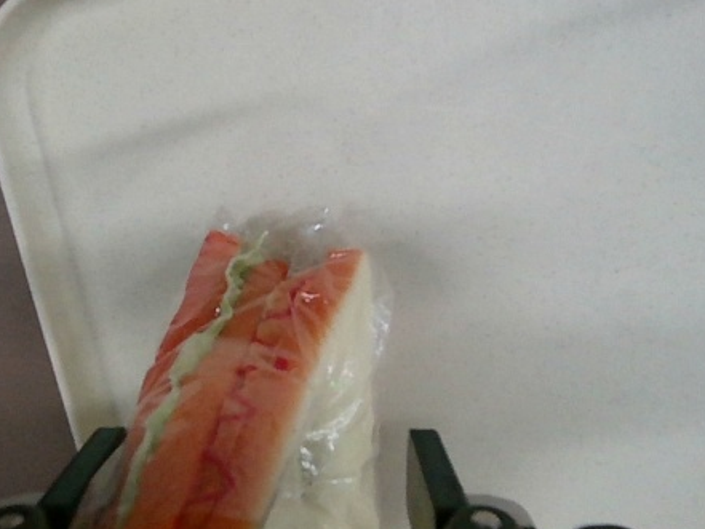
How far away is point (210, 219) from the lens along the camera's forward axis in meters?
0.204

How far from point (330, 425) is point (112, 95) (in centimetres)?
12.7

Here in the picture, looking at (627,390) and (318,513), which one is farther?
(627,390)

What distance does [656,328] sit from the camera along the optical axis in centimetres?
20.2

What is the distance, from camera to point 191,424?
0.135 meters

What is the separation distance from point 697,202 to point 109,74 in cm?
18.9

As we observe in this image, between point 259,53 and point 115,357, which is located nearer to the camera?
point 259,53

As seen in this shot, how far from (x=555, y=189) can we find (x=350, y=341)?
81 millimetres

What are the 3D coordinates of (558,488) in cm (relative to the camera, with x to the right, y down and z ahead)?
(6.9, 7.5, 21.4)

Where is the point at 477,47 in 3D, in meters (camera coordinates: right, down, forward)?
(0.038, -0.066, 0.189)

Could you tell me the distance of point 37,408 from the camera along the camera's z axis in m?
0.223

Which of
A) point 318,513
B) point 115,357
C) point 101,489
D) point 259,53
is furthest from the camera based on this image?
point 115,357

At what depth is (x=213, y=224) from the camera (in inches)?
8.02

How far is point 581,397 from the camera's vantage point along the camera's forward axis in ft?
0.681

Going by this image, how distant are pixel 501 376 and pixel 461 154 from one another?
74 millimetres

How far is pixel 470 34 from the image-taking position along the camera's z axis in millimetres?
188

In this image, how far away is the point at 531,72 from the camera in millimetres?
189

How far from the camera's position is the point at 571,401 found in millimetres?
208

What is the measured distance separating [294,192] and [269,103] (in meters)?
0.030

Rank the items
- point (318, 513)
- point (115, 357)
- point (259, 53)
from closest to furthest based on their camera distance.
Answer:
point (318, 513), point (259, 53), point (115, 357)

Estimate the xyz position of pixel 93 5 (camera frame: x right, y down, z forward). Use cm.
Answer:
(-8.3, -8.3, 19.2)

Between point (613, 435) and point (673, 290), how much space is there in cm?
5.2
